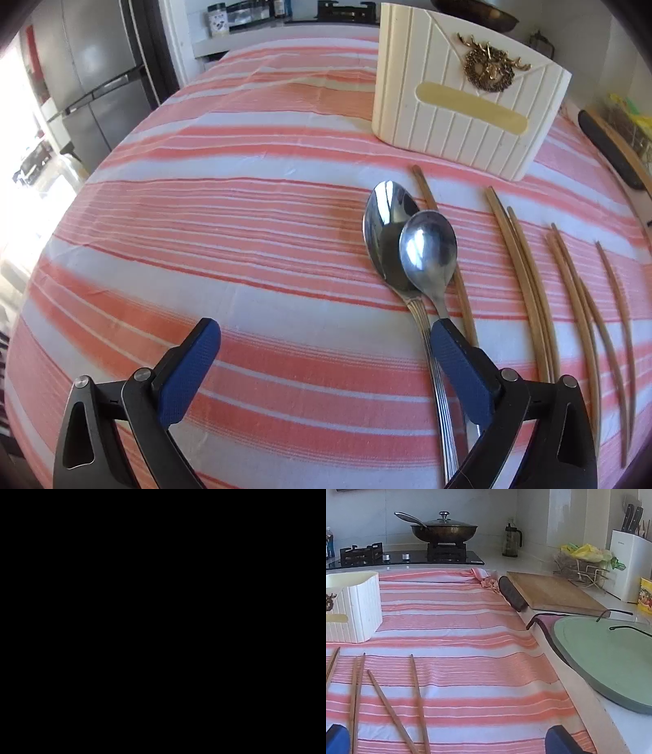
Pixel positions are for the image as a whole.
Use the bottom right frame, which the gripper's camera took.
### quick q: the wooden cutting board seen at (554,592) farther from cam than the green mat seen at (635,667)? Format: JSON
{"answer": true}

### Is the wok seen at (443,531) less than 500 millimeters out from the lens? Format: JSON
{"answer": false}

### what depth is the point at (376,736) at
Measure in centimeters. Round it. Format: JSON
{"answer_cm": 24}

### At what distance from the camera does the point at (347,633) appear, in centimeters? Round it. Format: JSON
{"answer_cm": 42}

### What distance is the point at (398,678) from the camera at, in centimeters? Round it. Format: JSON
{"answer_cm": 35}

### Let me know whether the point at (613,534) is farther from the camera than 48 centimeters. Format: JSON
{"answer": true}

